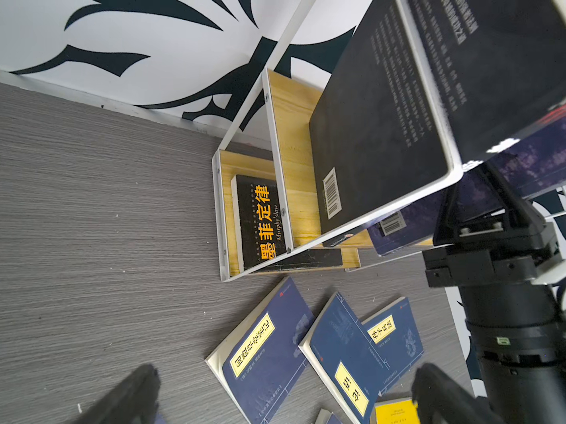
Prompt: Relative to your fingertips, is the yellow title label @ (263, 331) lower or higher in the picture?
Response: higher

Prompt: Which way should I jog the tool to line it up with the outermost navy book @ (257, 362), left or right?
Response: left

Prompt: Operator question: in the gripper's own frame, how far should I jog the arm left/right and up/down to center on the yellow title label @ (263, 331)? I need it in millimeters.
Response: 30 millimeters to the left / 236 millimeters down

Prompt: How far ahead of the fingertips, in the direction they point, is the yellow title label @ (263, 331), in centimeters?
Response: 24.9 centimeters

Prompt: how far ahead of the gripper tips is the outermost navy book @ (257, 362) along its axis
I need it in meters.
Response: 0.216 meters

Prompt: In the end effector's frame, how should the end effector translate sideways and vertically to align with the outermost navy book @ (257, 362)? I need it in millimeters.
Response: 37 millimeters to the left / 263 millimeters down

